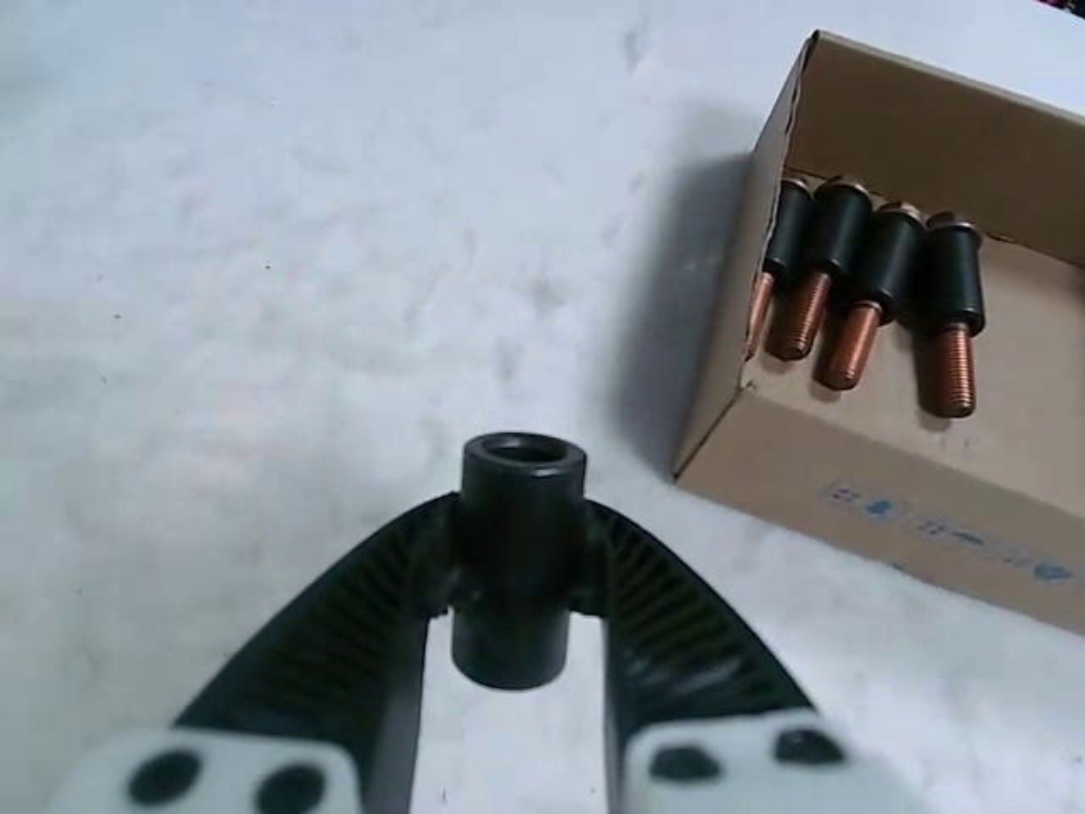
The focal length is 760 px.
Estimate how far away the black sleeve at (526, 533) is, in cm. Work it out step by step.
Real size ≈ 4.3 cm
Opposite edges: (526, 433), (526, 689)
Size in the image = 689 - 433 = 256 px
Distance = focal length * real size / size in the image = 760 * 4.3 / 256 = 12.8 cm
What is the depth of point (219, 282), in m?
0.227
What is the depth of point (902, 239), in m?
0.243
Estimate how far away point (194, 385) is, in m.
0.209
